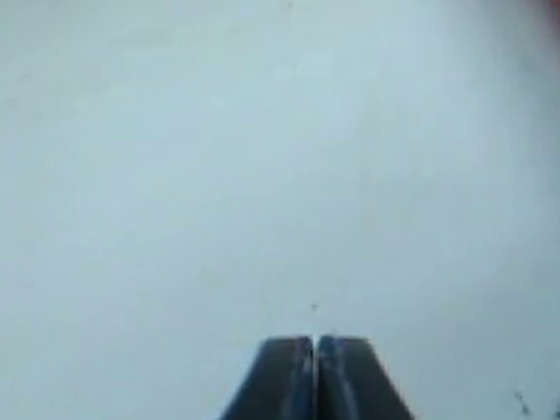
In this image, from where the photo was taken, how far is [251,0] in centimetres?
34.7

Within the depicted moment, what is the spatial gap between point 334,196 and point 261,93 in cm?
4.8

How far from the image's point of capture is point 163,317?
31.0 cm

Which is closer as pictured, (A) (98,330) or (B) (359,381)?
(B) (359,381)

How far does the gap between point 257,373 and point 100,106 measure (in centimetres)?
24.6

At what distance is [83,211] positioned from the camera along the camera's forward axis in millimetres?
323

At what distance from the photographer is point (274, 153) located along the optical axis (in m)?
0.33

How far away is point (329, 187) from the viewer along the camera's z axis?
1.055ft

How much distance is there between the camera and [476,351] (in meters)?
0.30

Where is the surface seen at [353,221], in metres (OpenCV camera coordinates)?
(0.025, 0.004, 0.317)

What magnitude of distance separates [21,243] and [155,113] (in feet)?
0.21

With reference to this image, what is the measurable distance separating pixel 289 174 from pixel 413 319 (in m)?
0.07

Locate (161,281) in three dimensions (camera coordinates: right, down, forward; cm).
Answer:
(-4.0, 2.4, 31.4)

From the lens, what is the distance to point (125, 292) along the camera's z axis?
0.31m

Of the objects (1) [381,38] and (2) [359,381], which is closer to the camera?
(2) [359,381]

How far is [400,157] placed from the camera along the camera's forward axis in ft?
1.06

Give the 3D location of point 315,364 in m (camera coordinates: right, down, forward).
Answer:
(0.004, 0.018, 0.108)

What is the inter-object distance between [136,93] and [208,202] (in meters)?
0.05

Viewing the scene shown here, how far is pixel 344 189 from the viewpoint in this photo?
321 millimetres

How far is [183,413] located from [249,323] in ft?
0.11

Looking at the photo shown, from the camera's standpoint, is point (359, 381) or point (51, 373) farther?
point (51, 373)
